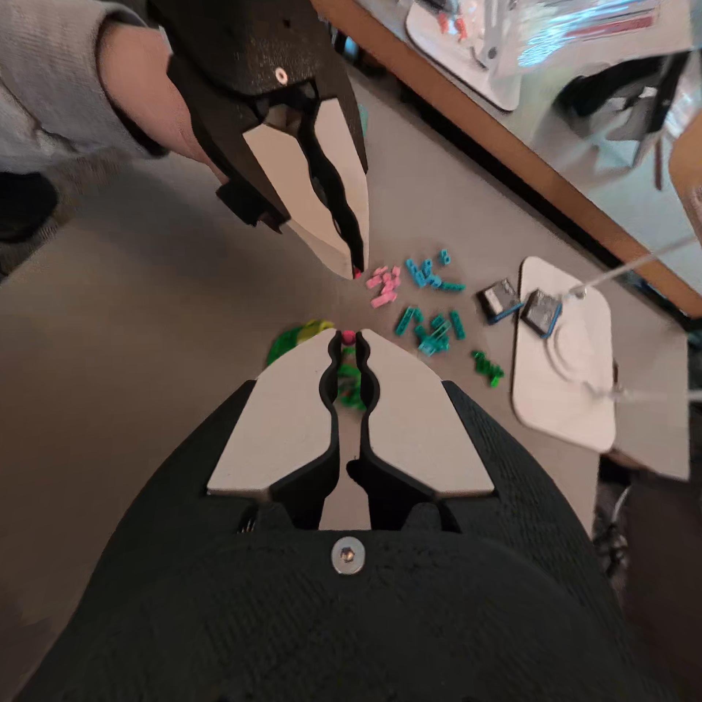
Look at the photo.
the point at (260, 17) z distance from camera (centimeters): 13
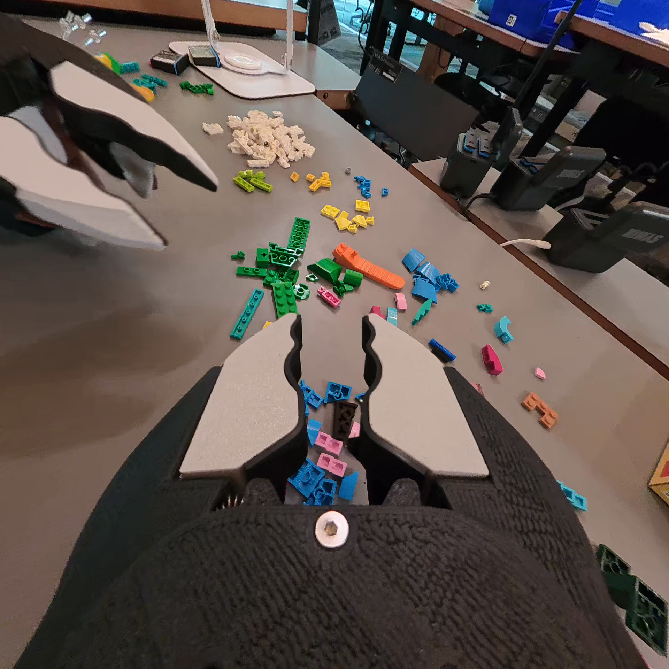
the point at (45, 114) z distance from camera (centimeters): 16
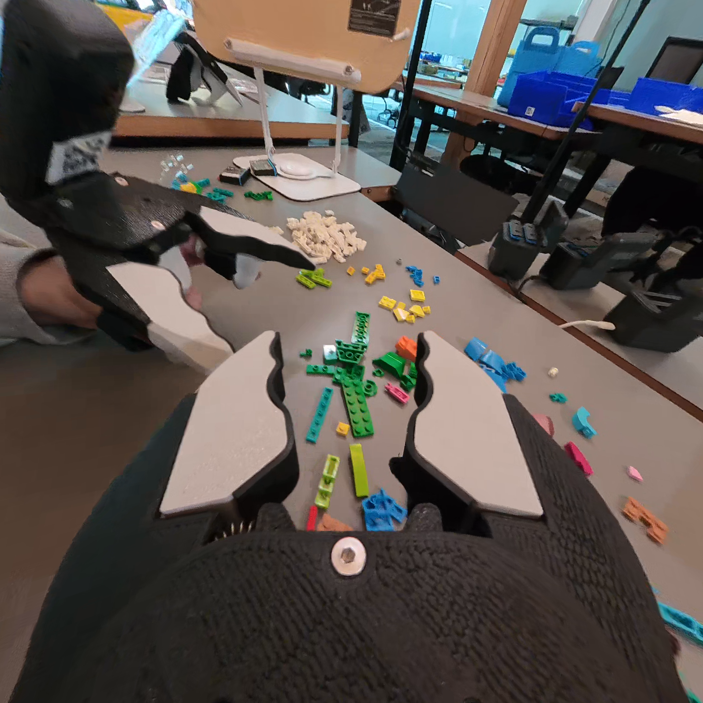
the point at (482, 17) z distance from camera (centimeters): 347
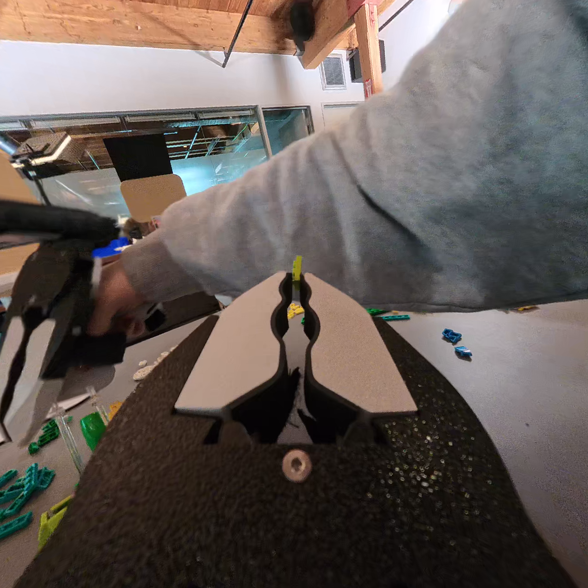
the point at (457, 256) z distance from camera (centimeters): 14
